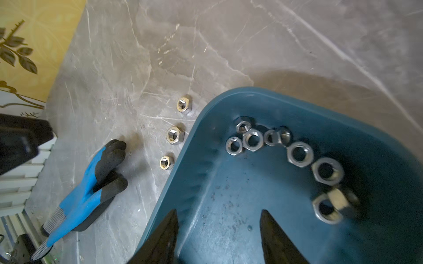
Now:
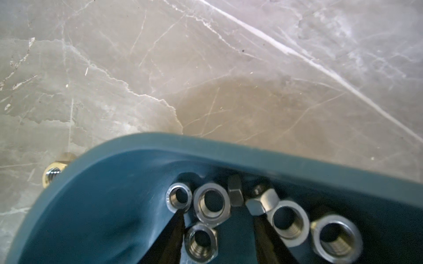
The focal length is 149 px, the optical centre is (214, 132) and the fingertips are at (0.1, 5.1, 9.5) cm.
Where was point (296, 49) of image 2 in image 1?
[353, 57]
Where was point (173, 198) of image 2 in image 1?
[242, 129]
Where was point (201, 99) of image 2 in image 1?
[271, 80]
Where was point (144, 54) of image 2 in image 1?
[242, 44]
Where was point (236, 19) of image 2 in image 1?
[312, 28]
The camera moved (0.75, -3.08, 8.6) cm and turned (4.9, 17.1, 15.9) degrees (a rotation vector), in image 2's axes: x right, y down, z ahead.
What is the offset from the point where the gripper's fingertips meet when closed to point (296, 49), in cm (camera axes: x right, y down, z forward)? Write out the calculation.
Match in image 1: (353, 57)
Lens distortion: small
Without the rotation = (353, 57) rotated by (-4.9, -17.1, -15.9) degrees = (266, 61)
Disparity in x = 266 - 296 = -30 px
Pixels from centre = 266 - 214 = 52 px
Depth = (focal length * move right - pixels from centre * move ahead) / disparity = (149 * 0.75 - 52 * 8.6) / (-30) = (111.75 - 447.2) / (-30) = -335.45 / (-30) = 11.2 cm
Right of the camera ~ 6.2 cm
Down from the camera ~ -5.9 cm
Offset = (right, down, depth) - fingertips = (6.2, -5.9, 11.2) - (0.1, 5.1, 9.5) = (6.1, -11.0, 1.7) cm
Between the fingers? no
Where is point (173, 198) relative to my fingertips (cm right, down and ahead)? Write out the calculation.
Match in image 1: (242, 129)
Lens distortion: small, but non-square pixels can throw off triangulation
Depth by eye ~ 9.8 cm
Right of the camera ~ -2.7 cm
Down from the camera ~ 4.1 cm
Offset = (right, down, depth) - fingertips = (-2.7, 4.1, 9.8) - (0.1, 5.1, 9.5) = (-2.8, -1.0, 0.3) cm
Between the fingers? maybe
